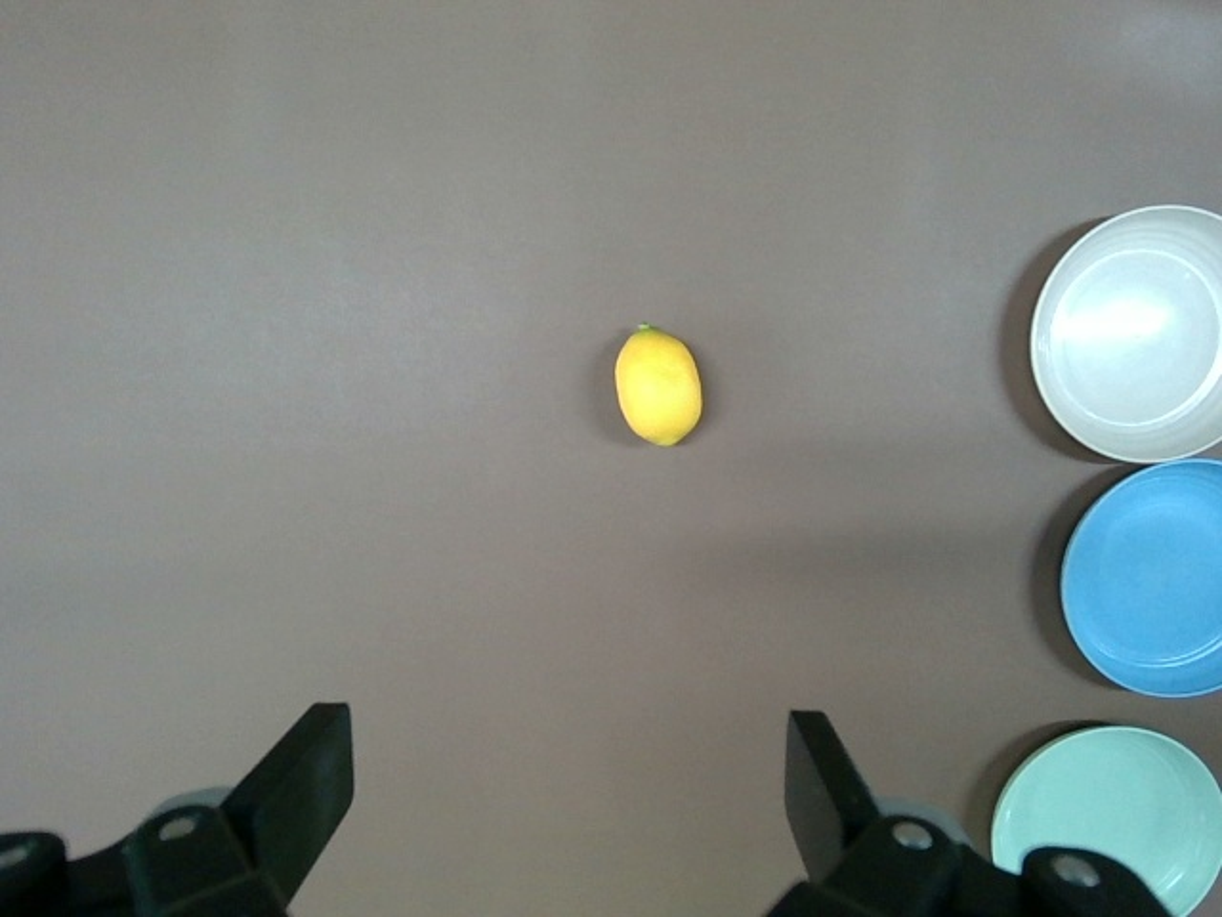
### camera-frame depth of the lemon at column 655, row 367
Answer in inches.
21.2

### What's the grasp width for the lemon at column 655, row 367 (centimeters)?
6.2

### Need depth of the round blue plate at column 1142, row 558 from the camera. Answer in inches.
23.9

